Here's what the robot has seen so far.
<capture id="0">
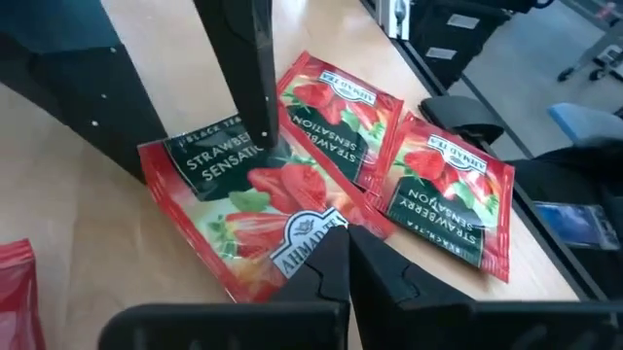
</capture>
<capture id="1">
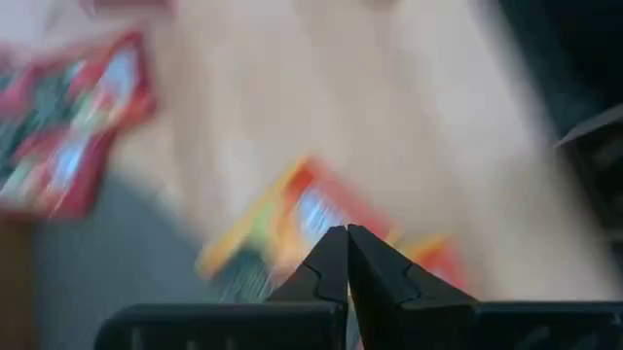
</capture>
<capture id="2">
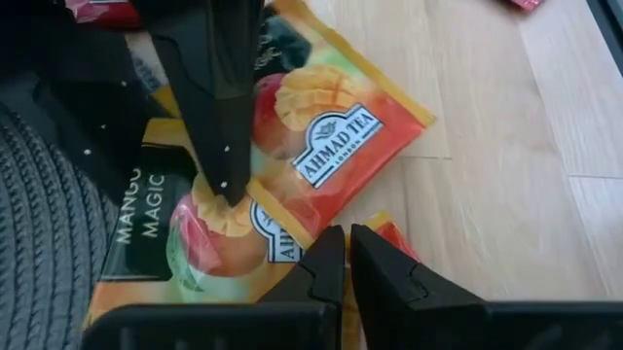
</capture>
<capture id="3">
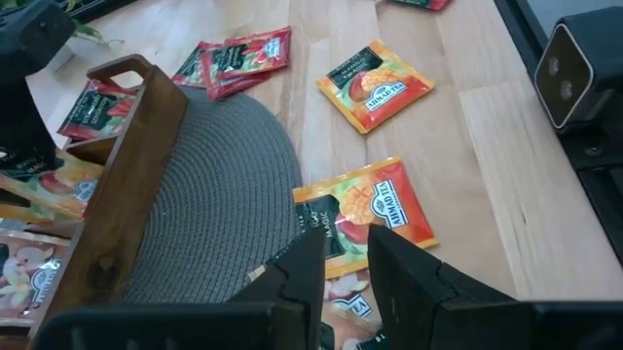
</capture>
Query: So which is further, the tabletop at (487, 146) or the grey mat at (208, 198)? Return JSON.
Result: {"estimate": "grey mat"}
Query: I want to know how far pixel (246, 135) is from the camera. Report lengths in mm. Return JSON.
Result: {"estimate_mm": 271}
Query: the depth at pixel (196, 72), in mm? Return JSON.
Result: {"estimate_mm": 352}
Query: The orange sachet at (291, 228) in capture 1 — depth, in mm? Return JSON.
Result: {"estimate_mm": 163}
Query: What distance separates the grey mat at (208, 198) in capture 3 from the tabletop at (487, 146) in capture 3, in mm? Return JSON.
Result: {"estimate_mm": 201}
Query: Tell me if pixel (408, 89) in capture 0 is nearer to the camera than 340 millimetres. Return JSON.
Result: {"estimate": true}
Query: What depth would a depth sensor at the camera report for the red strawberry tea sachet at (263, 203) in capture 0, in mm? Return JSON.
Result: {"estimate_mm": 98}
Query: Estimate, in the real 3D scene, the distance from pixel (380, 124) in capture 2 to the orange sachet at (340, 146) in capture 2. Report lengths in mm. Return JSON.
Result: {"estimate_mm": 17}
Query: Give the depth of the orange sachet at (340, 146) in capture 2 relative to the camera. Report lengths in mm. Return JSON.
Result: {"estimate_mm": 106}
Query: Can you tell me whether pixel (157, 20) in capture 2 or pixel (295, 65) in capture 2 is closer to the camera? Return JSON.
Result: {"estimate": "pixel (157, 20) in capture 2"}
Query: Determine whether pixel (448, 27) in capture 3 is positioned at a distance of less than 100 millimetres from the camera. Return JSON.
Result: {"estimate": false}
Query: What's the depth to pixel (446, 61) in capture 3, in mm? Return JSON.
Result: {"estimate_mm": 234}
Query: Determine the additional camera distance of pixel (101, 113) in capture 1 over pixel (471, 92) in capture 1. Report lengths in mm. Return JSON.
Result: {"estimate_mm": 28}
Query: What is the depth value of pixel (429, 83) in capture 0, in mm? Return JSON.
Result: {"estimate_mm": 182}
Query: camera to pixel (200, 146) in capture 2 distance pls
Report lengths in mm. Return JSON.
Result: {"estimate_mm": 93}
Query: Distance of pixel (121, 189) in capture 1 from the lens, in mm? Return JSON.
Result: {"estimate_mm": 184}
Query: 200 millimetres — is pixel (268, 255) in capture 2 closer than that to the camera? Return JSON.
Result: {"estimate": true}
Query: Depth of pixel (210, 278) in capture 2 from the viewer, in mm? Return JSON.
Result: {"estimate_mm": 92}
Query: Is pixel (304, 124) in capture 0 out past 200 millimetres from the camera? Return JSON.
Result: {"estimate": false}
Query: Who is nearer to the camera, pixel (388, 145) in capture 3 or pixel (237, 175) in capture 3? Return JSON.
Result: {"estimate": "pixel (388, 145) in capture 3"}
